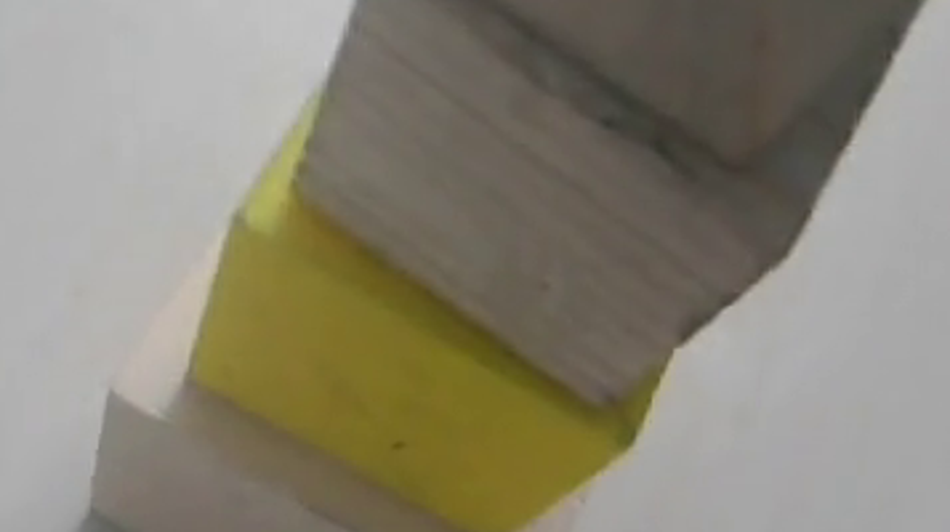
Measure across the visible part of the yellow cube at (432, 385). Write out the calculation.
True size ≈ 6.0 cm
Endpoints: (229, 233), (572, 490)
Size in the image = √((572 − 229)² + (490 − 233)²) = 429 px
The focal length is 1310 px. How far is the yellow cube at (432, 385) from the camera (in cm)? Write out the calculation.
Depth = focal length × true size / size in the image = 1310 × 6.0 / 429 = 18.3 cm
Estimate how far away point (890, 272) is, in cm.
37.4
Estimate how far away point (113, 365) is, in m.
0.29
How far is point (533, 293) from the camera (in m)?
0.15
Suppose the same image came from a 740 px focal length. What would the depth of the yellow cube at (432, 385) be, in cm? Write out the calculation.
Depth = focal length × true size / size in the image = 740 × 6.0 / 429 = 10.3 cm
